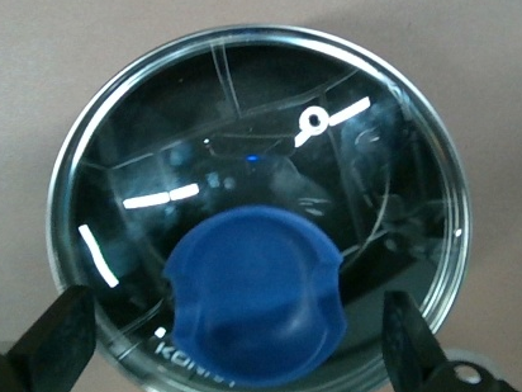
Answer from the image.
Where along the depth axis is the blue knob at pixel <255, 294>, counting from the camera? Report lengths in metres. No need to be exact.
It's roughly 0.15 metres from the lens.
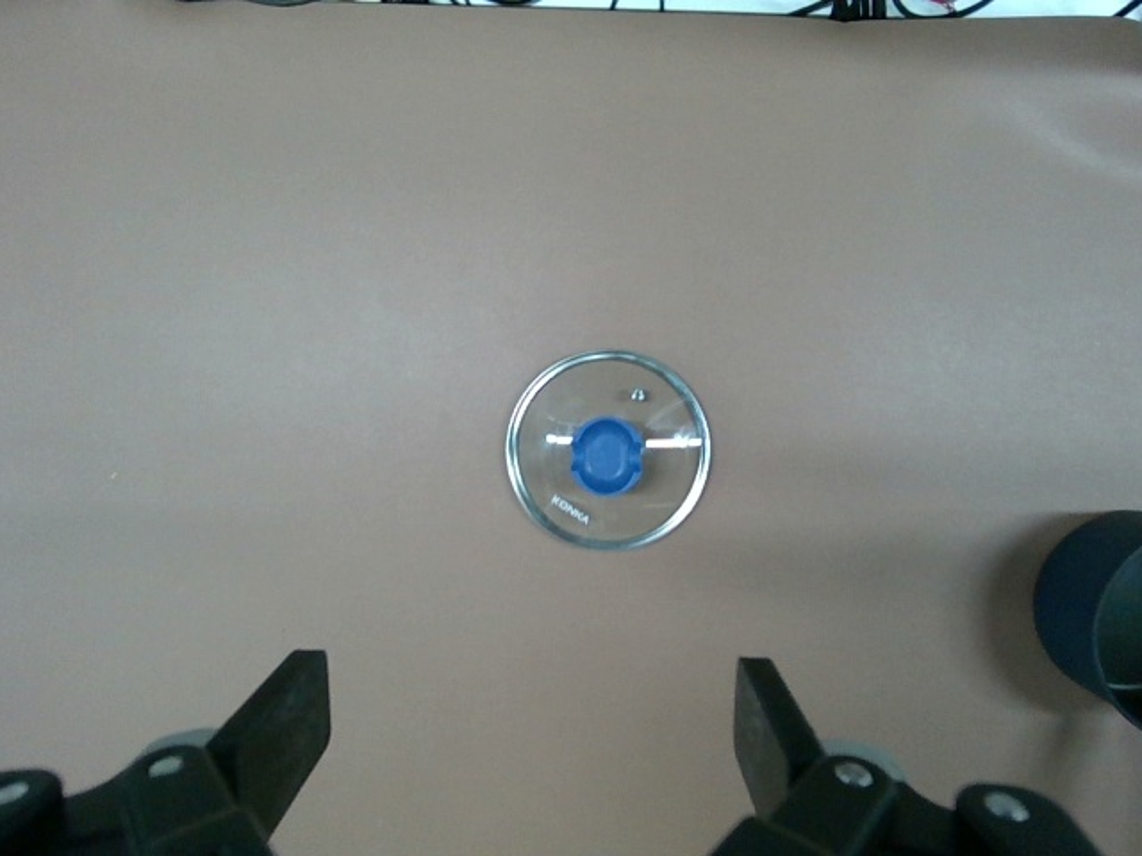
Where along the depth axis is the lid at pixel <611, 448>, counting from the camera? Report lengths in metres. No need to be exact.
It's roughly 0.54 metres from the lens.
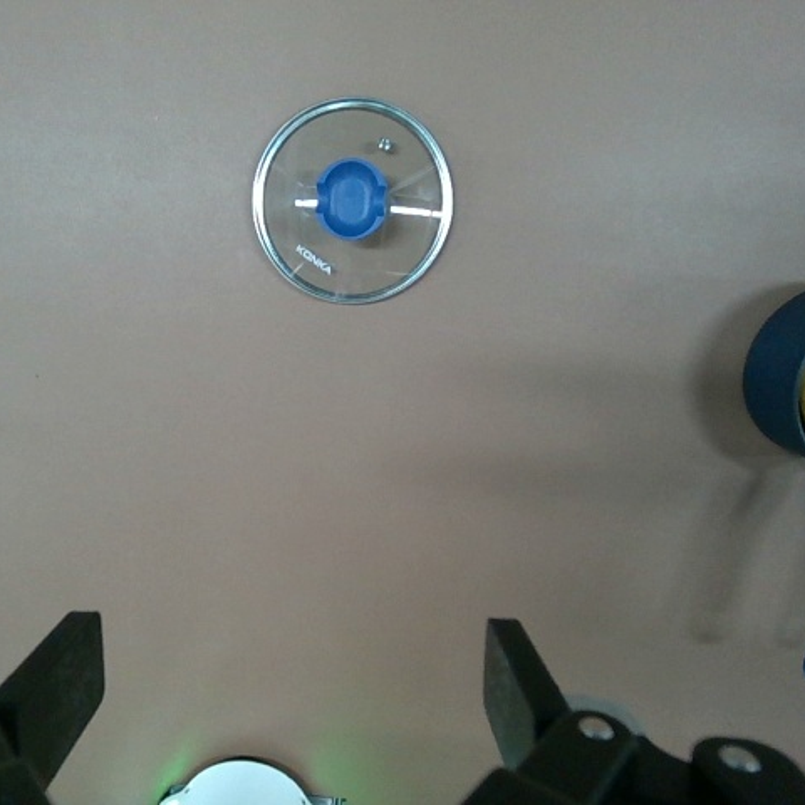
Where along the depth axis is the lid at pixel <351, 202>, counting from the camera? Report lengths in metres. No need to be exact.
It's roughly 0.51 metres from the lens.
